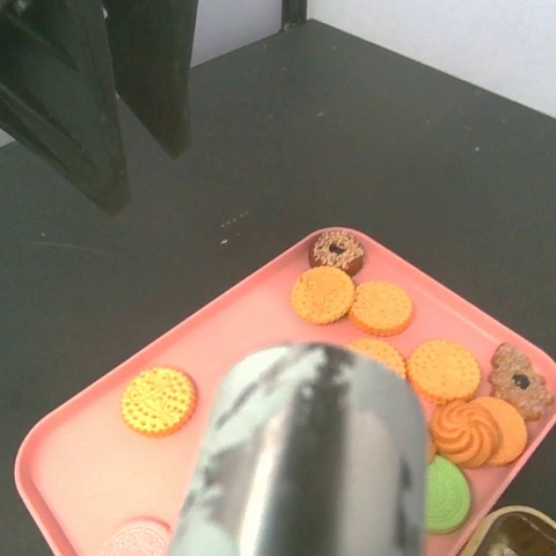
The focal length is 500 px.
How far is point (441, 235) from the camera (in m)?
0.434
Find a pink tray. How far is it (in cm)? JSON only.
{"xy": [103, 475], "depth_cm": 29.8}
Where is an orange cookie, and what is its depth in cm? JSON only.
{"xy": [321, 298], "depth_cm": 37.0}
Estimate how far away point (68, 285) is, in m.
0.402
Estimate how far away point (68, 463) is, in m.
0.303
